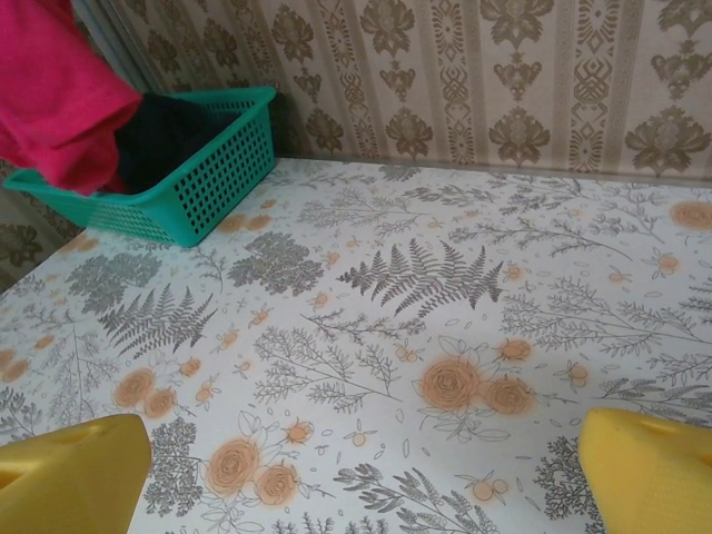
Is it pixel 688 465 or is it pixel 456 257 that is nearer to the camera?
pixel 688 465

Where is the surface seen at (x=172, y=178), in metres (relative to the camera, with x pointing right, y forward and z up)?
(-0.200, 0.464, 0.095)

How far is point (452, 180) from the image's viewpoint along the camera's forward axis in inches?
19.90

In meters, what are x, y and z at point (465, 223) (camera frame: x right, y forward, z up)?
(0.109, 0.446, 0.045)

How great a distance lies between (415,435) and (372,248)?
208 mm

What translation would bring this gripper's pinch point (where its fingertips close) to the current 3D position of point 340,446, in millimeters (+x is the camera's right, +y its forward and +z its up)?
(-14, 216, -93)

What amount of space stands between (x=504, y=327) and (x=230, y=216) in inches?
15.33

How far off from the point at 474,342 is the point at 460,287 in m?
0.06

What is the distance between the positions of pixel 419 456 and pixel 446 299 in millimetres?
138

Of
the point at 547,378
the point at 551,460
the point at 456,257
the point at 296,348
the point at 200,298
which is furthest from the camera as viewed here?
the point at 200,298

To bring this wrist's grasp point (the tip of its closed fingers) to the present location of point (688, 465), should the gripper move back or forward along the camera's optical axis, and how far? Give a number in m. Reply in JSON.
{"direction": "back", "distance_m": 0.027}

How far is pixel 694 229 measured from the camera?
0.36m

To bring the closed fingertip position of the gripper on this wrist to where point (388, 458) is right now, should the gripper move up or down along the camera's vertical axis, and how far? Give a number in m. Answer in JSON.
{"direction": "down", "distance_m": 0.095}

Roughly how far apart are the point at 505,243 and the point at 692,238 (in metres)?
0.15

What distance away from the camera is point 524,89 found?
0.45 meters

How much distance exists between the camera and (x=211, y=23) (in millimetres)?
612

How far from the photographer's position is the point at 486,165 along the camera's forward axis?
0.54 m

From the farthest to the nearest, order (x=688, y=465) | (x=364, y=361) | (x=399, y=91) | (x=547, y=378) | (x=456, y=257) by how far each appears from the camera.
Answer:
(x=399, y=91)
(x=456, y=257)
(x=364, y=361)
(x=547, y=378)
(x=688, y=465)

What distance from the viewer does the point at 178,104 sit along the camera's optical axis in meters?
0.61

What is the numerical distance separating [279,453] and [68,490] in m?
0.27

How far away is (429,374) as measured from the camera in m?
0.33

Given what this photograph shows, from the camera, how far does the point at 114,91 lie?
14.63 inches

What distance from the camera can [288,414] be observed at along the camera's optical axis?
33.9cm

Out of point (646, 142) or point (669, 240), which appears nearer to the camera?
point (669, 240)

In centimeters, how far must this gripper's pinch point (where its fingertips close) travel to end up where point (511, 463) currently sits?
22.0

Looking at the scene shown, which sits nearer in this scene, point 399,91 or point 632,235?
point 632,235

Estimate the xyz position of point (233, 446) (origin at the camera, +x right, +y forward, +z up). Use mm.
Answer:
(-97, 332, -138)
